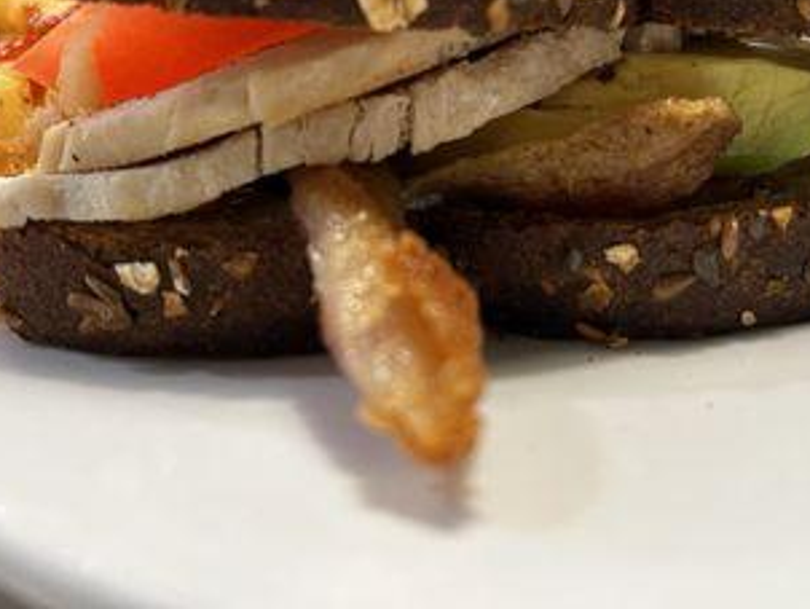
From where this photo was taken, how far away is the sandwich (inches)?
10.2 in
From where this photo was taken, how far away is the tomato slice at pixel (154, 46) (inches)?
10.6 in
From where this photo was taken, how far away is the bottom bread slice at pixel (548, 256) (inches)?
10.4 in
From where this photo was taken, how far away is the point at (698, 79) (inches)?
10.7 in
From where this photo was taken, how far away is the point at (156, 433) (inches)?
9.3 in
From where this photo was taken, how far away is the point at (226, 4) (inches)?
10.1 in
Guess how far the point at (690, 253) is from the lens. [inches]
10.3 in
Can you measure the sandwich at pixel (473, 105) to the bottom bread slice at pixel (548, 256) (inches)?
0.8 in
